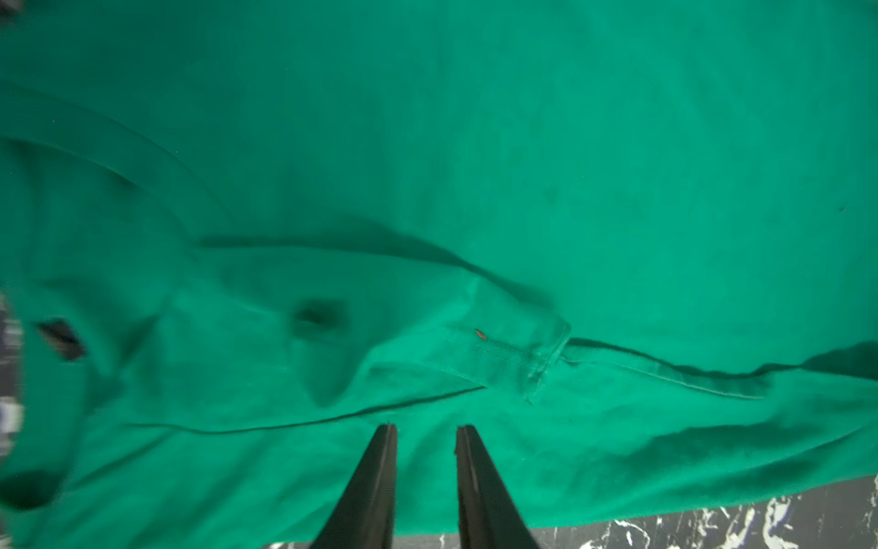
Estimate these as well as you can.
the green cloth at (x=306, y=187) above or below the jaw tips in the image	Above.
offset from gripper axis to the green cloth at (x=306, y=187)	Left 5.7 cm / up 5.5 cm.
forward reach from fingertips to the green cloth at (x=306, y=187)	8.0 cm.
